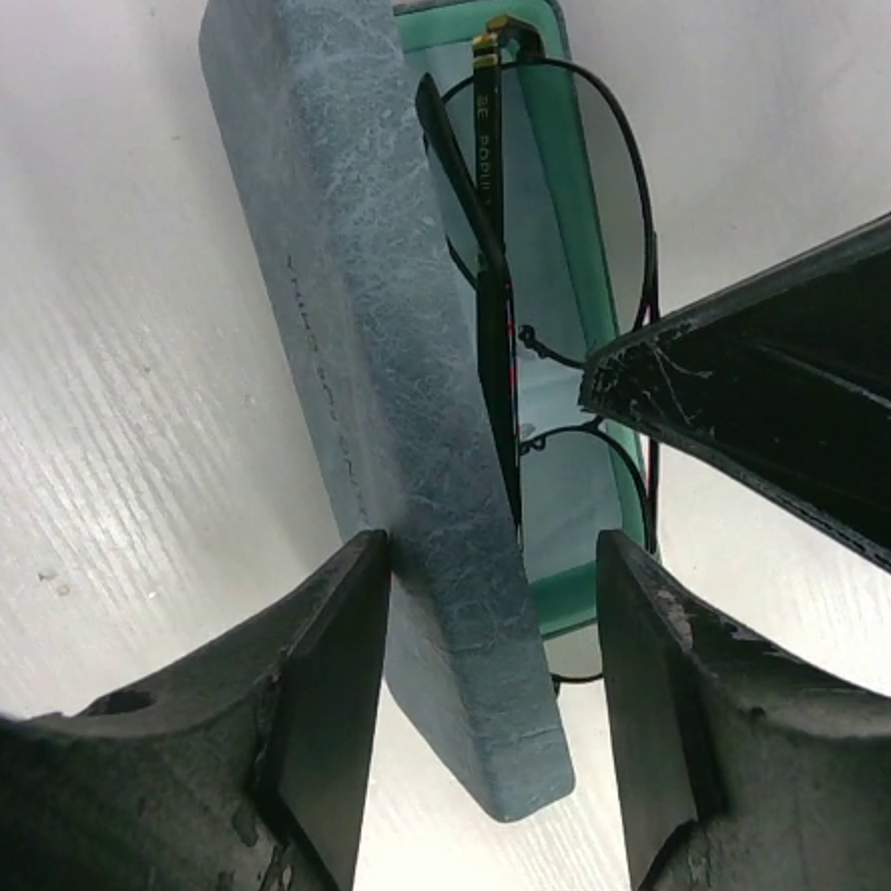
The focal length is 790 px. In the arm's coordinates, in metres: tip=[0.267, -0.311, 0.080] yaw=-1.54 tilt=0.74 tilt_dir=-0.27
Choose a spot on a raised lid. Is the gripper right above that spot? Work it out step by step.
Raised lid: pixel (378, 328)
Going straight down, the gripper lands at: (490, 546)
Error right in the picture ≈ -0.022 m
Error up in the picture ≈ 0.042 m
Picture right, in the arm's axes = (cos(yaw), sin(yaw)) = (cos(-1.54), sin(-1.54)) = (0.031, -1.000)
Picture up, in the arm's axes = (-sin(yaw), cos(yaw)) = (1.000, 0.031)
Move = error right × picture right + error up × picture up = -0.022 × (0.031, -1.000) + 0.042 × (1.000, 0.031) = (0.041, 0.023) m
New position = tip + move = (0.267, -0.311) + (0.041, 0.023) = (0.308, -0.288) m
Length of the move = √(0.041² + 0.023²) = 0.047 m
Lined up (within 0.02 m)? 0.047 ≥ 0.02, so no
